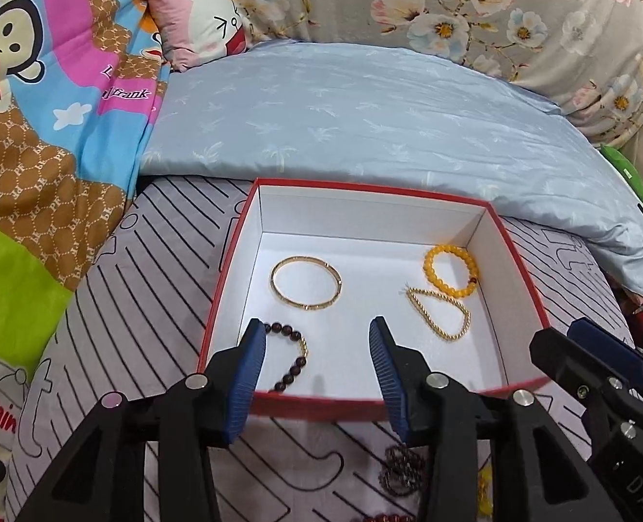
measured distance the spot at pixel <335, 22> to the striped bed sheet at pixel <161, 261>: 38.1 inches.
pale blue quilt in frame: Yes.
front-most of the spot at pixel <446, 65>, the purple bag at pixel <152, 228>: Not in the image.
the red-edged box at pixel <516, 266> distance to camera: 8.4 inches.
